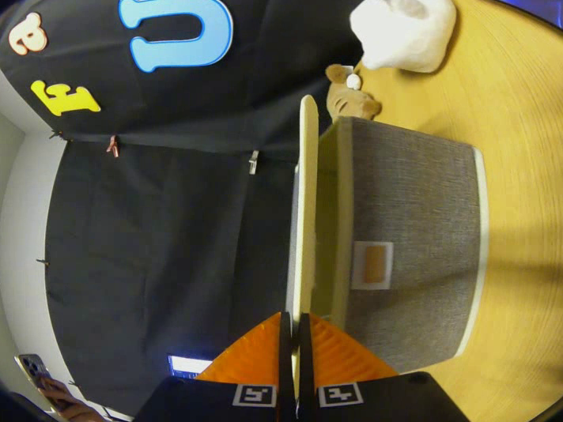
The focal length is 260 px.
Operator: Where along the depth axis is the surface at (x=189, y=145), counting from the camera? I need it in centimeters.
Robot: 109.5
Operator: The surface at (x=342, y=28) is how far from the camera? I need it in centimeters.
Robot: 45.9
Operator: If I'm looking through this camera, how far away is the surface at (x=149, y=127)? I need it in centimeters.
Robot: 103.5
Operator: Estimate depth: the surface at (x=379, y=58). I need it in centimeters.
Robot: 26.2
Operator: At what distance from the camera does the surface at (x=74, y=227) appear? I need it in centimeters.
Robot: 100.9
